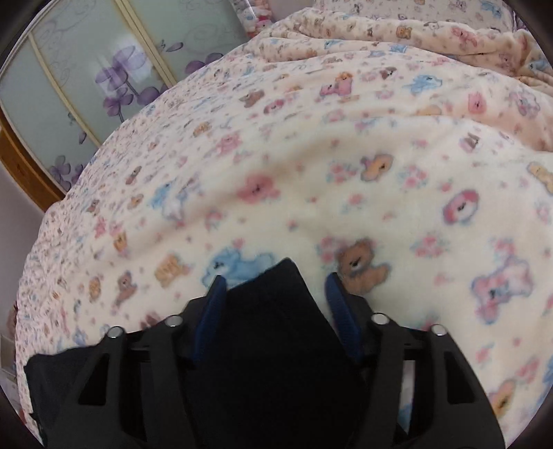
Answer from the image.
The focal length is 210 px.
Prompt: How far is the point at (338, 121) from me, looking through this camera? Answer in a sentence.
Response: It's roughly 17 cm from the lens.

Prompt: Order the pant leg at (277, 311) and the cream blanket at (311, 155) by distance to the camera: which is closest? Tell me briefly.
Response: the pant leg

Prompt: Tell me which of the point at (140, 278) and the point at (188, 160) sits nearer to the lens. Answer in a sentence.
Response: The point at (140, 278) sits closer.

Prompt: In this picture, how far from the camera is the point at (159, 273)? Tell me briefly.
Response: 16 cm from the camera.

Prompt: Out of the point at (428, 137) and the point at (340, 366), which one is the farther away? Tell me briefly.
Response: The point at (428, 137).

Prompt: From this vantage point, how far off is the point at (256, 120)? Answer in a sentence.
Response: It's about 22 cm away.

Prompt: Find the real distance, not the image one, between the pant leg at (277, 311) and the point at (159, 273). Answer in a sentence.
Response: That's roughly 12 cm.

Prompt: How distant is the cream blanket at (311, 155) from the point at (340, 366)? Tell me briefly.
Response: Just about 14 cm.

